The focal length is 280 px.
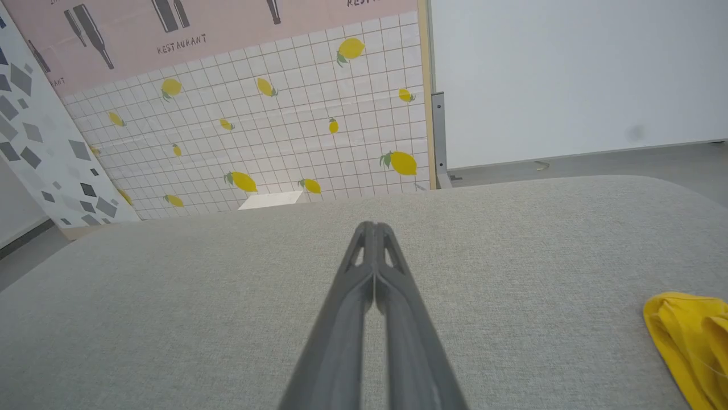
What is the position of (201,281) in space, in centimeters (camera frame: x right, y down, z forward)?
(-19.4, 9.2, 33.2)

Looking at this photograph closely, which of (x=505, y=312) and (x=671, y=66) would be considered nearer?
(x=505, y=312)

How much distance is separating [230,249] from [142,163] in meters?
0.998

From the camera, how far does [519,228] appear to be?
319mm

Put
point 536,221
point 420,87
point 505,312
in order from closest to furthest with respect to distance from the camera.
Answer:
point 505,312 < point 536,221 < point 420,87

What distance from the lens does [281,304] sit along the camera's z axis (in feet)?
0.912

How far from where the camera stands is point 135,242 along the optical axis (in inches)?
18.20

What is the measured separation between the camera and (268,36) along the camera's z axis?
0.789 metres

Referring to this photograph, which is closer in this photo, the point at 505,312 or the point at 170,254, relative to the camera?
the point at 505,312

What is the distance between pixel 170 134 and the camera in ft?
3.255

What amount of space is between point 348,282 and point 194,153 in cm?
114.7

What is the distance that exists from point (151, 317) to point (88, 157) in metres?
1.233

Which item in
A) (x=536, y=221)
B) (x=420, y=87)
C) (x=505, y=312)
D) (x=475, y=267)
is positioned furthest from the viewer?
(x=420, y=87)

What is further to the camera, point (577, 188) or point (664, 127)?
point (664, 127)

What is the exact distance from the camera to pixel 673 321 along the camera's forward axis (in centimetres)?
17.7

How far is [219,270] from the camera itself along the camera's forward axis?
343 mm

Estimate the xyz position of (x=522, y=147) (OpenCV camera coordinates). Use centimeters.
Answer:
(59.5, -20.9, 105.3)

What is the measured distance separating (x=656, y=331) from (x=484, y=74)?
0.937 meters

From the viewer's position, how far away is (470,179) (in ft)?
3.791

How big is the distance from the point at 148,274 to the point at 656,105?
1.459 metres

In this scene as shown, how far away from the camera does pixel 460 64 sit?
933 mm

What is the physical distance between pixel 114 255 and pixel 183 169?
72.9 centimetres

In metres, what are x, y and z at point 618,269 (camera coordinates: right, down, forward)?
(0.227, 0.059, 0.246)
